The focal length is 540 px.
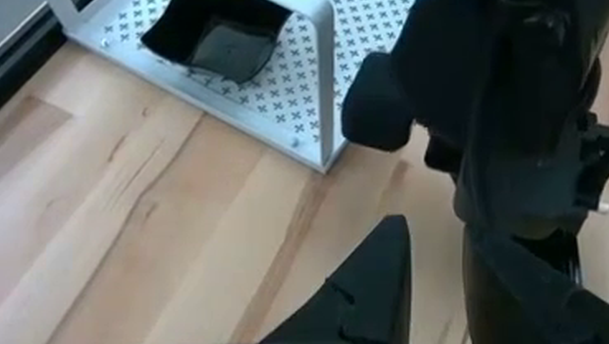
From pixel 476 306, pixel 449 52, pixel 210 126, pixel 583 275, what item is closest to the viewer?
pixel 476 306

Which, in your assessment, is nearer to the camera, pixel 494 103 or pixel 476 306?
pixel 476 306

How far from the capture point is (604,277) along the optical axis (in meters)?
0.331

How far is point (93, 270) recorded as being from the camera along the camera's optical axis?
14.14 inches

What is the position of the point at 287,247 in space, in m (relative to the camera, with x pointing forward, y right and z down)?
(0.356, -0.009, 0.048)

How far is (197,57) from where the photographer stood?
41.2cm

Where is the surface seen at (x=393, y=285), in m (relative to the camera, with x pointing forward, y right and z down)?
(0.075, 0.013, 0.016)

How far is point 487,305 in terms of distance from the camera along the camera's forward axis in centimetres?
8.4

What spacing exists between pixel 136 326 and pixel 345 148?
174mm

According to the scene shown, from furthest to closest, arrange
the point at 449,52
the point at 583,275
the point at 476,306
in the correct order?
the point at 583,275
the point at 449,52
the point at 476,306

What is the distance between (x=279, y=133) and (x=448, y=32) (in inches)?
9.33

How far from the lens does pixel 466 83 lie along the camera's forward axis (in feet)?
0.552

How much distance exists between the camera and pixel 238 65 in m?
0.410

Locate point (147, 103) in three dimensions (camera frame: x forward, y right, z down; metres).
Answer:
(0.411, -0.112, -0.051)

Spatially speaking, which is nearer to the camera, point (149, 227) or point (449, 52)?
point (449, 52)

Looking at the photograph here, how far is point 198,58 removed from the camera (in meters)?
0.412

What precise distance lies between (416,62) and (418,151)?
0.699ft

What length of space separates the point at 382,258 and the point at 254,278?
273 millimetres

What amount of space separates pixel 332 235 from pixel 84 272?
0.154m

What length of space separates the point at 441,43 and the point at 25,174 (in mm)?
324

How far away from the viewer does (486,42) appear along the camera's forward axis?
0.155m

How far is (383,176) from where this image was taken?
0.374m

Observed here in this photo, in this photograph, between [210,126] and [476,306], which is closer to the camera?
[476,306]
